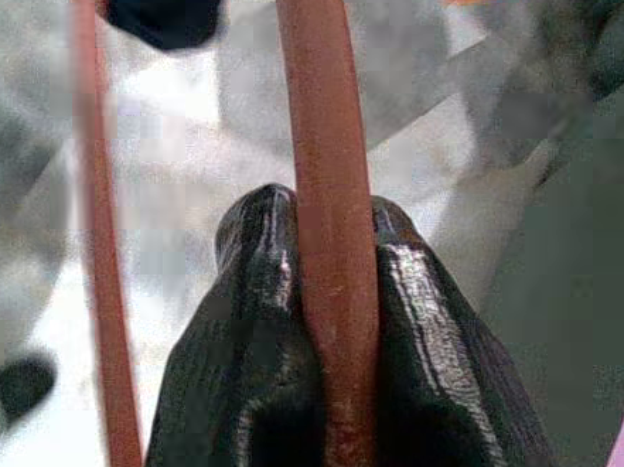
For the spot at pixel (12, 312) and the spot at pixel (406, 193), which is farther from the camera? -> I'd go with the spot at pixel (406, 193).
For the spot at pixel (314, 419) and the spot at pixel (497, 173), which is farther from the camera? -> I'd go with the spot at pixel (497, 173).
For the spot at pixel (64, 334) and the spot at pixel (317, 425), which is farther from the camera? -> I'd go with the spot at pixel (64, 334).
Estimate the camera's range to the spot at pixel (464, 362). [meters] -> That's 0.063m.
Quick check: how far is the spot at pixel (64, 334) from the spot at pixel (314, 419) in meters? -> About 0.722m apart.
What is the distance between the spot at pixel (406, 193) and the spot at pixel (12, 312), measured point to point in meters? -> Best guess: 0.591m.
